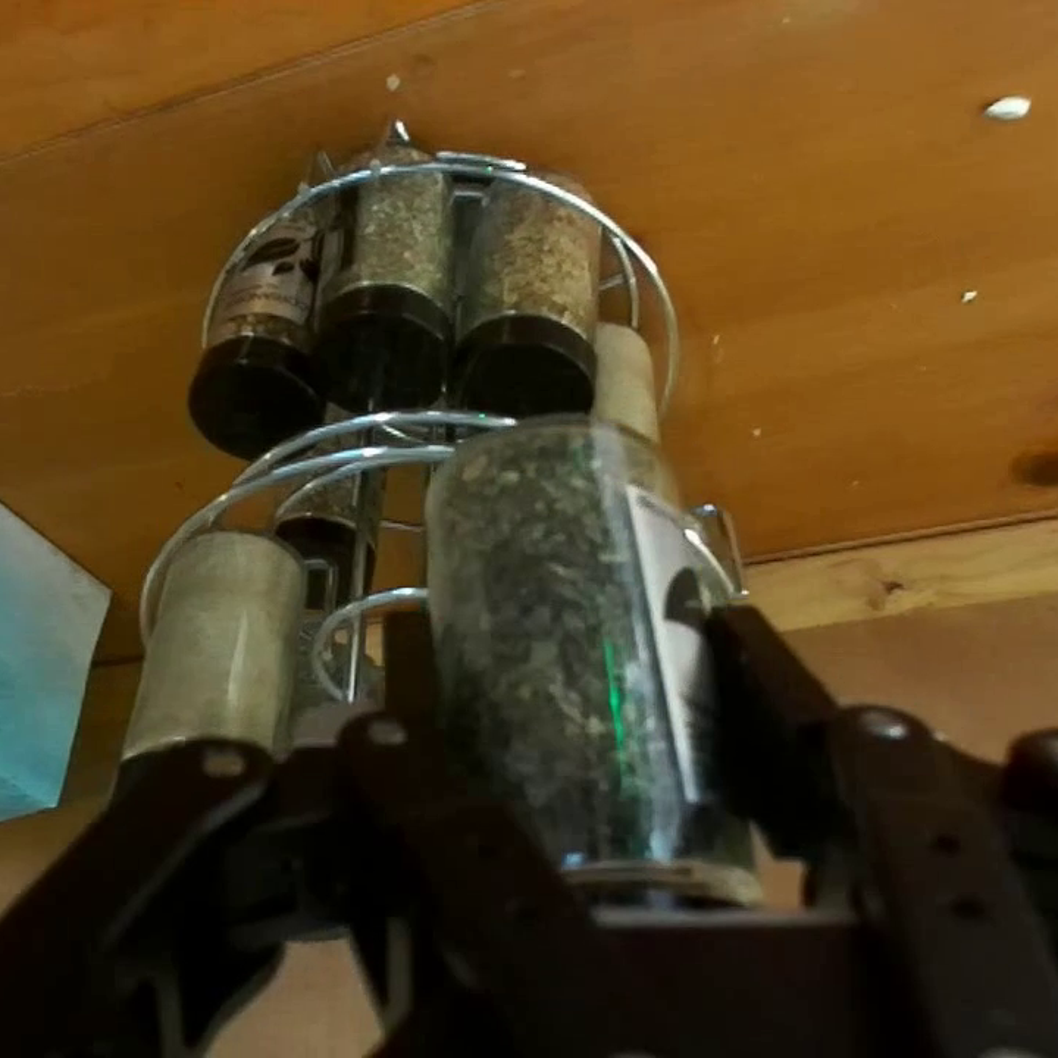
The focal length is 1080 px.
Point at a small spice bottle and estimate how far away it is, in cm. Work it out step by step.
Location: (532, 269)
Edges: (463, 293), (597, 308)
Size in pixels = √((597 − 463)² + (308 − 293)²) = 135 px
Physical size ≈ 4.2 cm
Distance = focal length × physical size / size in pixels = 1080 × 4.2 / 135 = 33.6 cm
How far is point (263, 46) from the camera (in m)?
0.36
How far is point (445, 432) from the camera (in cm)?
32.0
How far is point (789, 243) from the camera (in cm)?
40.3
